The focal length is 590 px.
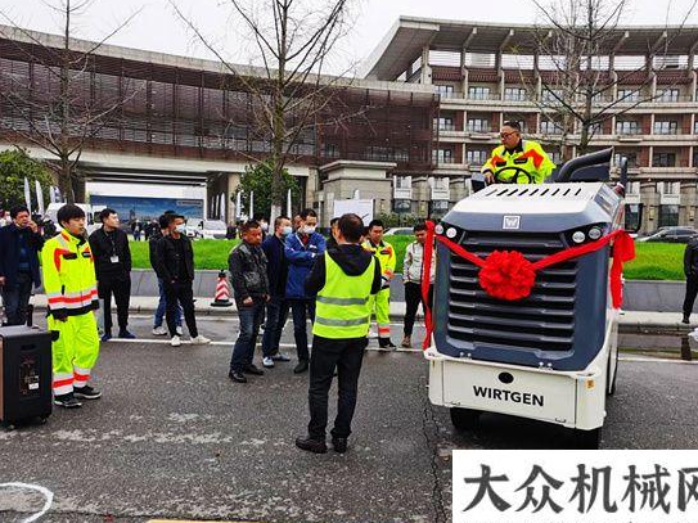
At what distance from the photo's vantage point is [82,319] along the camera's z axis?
5649mm

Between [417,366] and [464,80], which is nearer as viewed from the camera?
[417,366]

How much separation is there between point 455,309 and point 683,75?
236 ft

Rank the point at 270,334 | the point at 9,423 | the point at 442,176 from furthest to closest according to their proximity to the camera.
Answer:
the point at 442,176, the point at 270,334, the point at 9,423

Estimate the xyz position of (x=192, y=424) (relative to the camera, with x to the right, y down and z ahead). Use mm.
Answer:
(-1383, 1439, 5209)

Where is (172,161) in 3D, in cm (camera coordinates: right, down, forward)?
(-1479, -842, 4967)

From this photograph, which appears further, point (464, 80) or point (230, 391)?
point (464, 80)

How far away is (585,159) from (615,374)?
8.03 ft

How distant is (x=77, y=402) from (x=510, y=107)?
62772 mm

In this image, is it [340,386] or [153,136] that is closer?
[340,386]

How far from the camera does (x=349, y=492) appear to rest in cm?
390

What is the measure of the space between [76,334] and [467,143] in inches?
2372

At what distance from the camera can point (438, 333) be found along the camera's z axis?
4.60m

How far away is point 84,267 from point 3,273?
3367 millimetres

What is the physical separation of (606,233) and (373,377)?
3.64 metres

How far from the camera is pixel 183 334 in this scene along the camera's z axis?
9525 mm

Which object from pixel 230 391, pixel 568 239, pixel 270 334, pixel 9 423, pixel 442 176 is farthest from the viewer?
pixel 442 176

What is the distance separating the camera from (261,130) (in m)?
17.3

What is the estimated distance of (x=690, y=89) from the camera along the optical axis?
64613 mm

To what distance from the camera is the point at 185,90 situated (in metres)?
48.6

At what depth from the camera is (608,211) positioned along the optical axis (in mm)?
4556

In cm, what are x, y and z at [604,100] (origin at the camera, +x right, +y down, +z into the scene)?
(2500, -1570, 5824)

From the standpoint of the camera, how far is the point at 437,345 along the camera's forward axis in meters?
4.61
